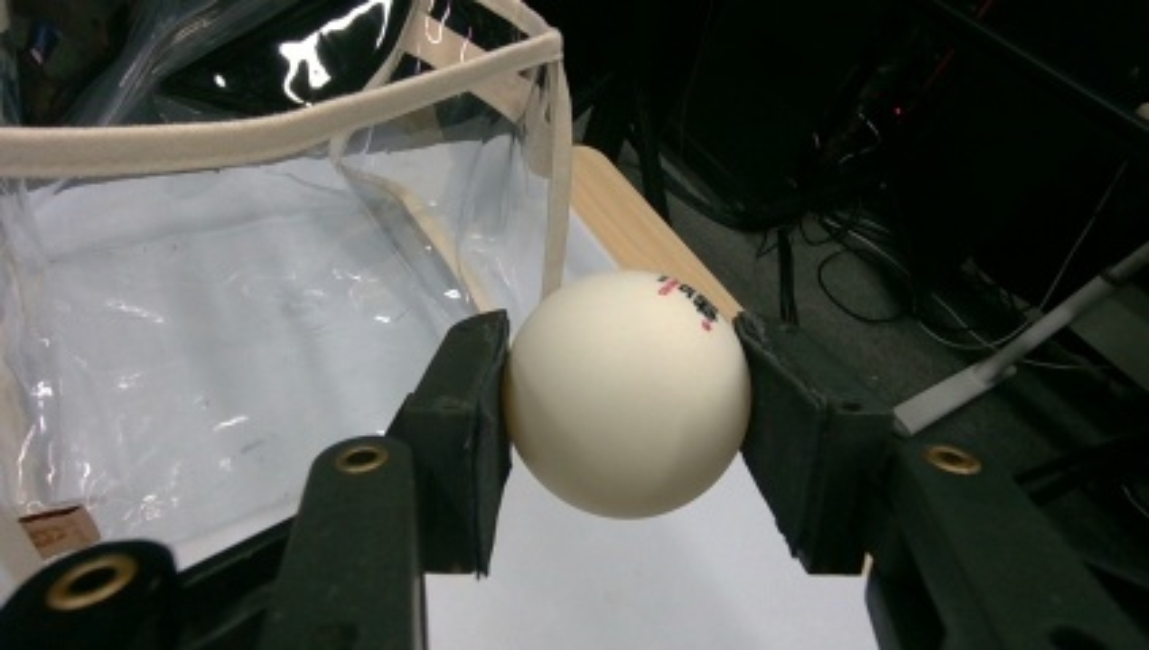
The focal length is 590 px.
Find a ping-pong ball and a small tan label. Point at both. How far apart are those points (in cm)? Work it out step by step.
Ping-pong ball: at (627, 372), depth ≈ 8.4 cm
Small tan label: at (60, 532), depth ≈ 21.9 cm
Offset in the image plane ≈ 21.2 cm
Depth offset = 21.9 - 8.4 = 13.5 cm
Total distance = sqrt(offset in the image plane^2 + depth offset^2) = sqrt(21.2^2 + 13.5^2) = 25.1 cm
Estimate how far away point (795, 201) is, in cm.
160.7
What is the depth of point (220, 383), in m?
0.32
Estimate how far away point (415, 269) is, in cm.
40.7
